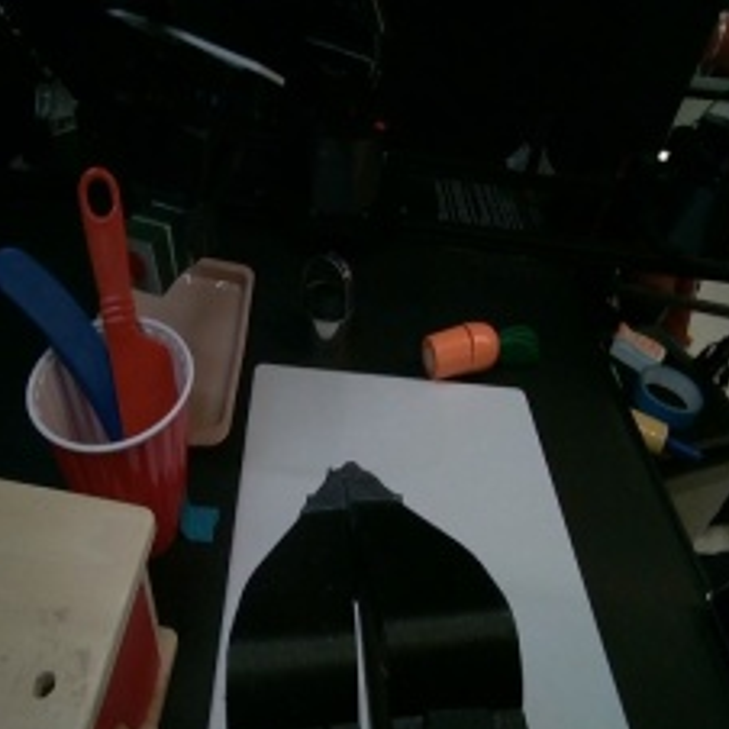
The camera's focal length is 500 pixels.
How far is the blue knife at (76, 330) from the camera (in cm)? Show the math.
Real size ≈ 2.9 cm
Edge pixels: (53, 347), (92, 319)
Size in the image = √((92 − 53)² + (347 − 319)²) = 48 px
Depth = focal length × real size ÷ size in the image = 500 × 2.9 ÷ 48 = 30.2 cm
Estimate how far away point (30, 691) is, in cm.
20.8
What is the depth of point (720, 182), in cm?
63.8
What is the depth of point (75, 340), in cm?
32.0
